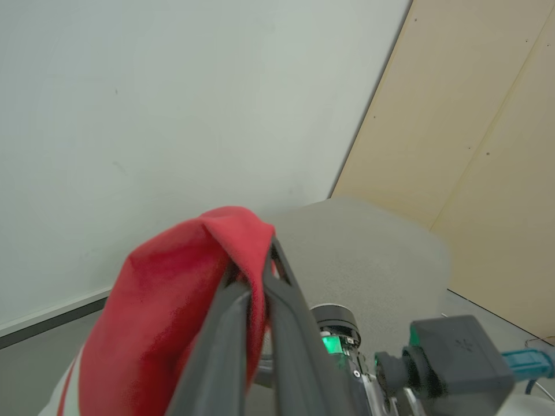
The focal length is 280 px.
Prompt: Estimate the distance between the camera and the beige panel at (504,145). Tell me briefly.
Response: Close to 119.9 cm.

Prompt: Camera distance of the surface at (372,160)? Tell me briefly.
Response: That's 156.3 cm.

Prompt: what depth is the surface at (107,149) at
Tell me briefly.
Response: I'd say 59.0 cm.

Prompt: Depth reading at the surface at (117,118)? Tell me briefly.
Response: Approximately 58.3 cm.

